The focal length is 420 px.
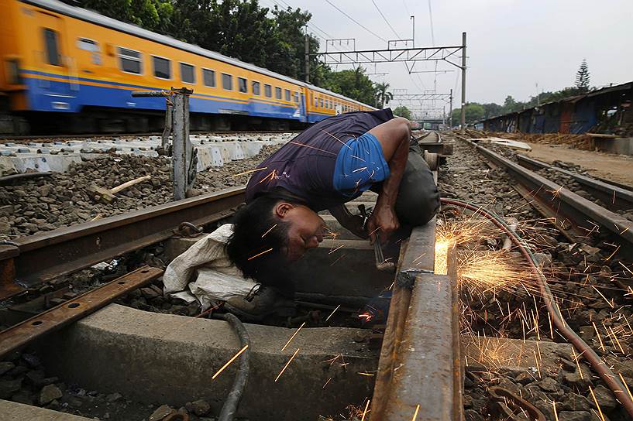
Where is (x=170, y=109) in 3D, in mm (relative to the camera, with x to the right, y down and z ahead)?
(-1406, -976, 4094)

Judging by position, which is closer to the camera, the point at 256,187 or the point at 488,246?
the point at 256,187

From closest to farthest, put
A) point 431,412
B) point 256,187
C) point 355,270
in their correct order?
point 431,412 → point 256,187 → point 355,270

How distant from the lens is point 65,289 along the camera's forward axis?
2.21 meters

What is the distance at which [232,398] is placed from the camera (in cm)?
142

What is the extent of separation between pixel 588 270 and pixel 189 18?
3051cm

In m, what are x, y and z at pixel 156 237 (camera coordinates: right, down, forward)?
(-1.10, 0.18, 2.92)

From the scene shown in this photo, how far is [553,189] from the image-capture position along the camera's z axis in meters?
4.39

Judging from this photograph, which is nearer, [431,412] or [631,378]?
[431,412]

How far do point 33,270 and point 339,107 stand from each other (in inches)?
1015

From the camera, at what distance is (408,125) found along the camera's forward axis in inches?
94.4

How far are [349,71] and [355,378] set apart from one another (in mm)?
73509

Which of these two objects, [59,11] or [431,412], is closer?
[431,412]

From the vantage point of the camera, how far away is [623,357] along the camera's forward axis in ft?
5.89

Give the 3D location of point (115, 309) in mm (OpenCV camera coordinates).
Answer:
(-907, 447, 1918)

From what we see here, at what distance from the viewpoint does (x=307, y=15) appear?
46.8 meters

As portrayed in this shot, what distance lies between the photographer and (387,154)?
2.19 meters

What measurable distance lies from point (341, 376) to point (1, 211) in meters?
3.45

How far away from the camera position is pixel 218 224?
143 inches

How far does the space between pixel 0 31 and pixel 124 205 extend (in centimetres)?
546

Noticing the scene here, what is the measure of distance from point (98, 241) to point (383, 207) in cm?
171

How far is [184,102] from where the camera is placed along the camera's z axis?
4.02 m

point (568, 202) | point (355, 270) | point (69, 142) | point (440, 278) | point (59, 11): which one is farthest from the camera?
point (59, 11)
